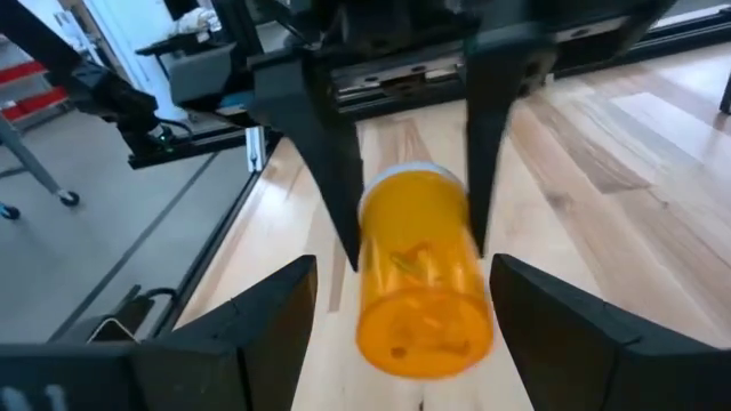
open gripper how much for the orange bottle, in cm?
3.9 centimetres
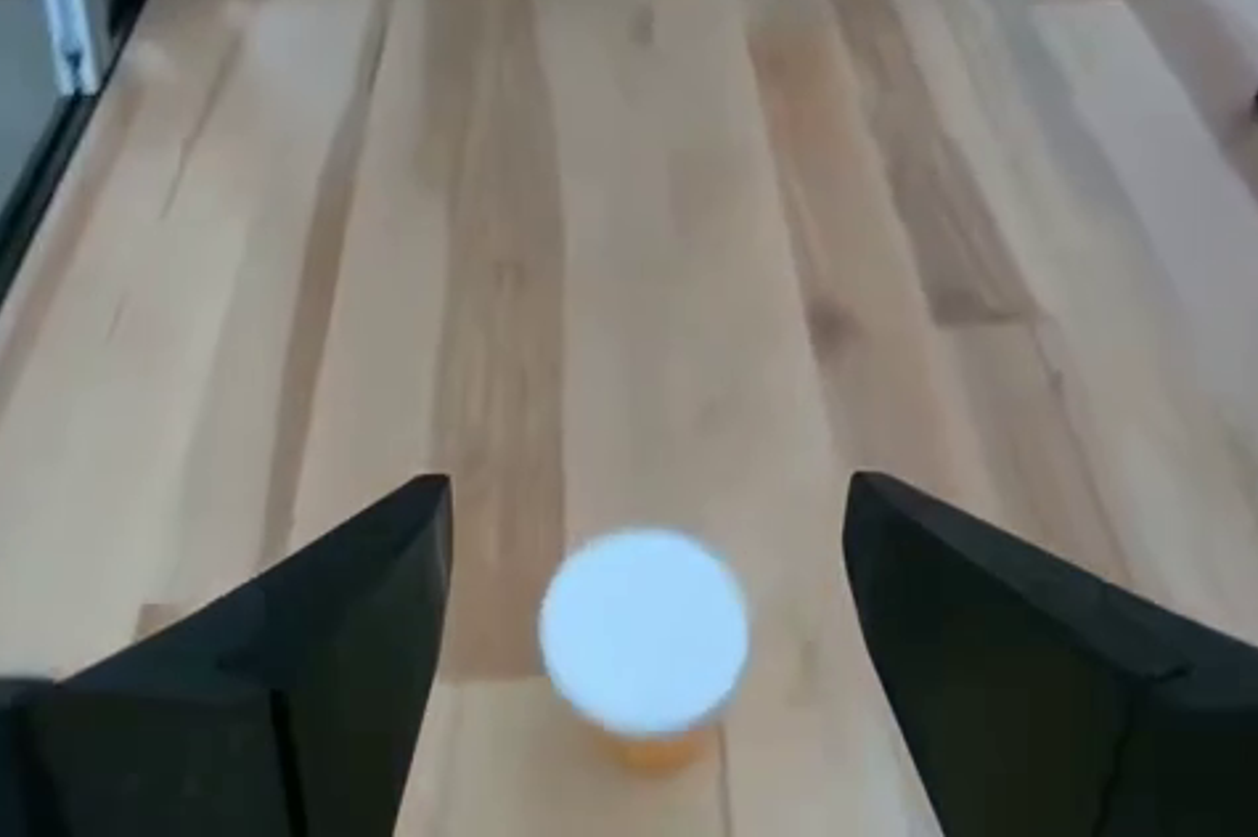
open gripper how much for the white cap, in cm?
4.4 centimetres
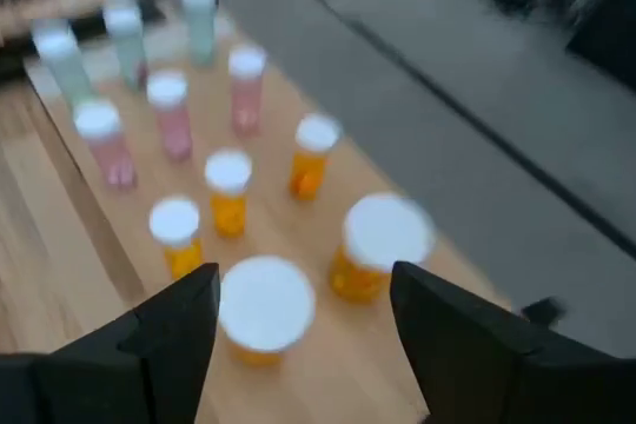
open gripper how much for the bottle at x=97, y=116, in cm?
2.2 centimetres
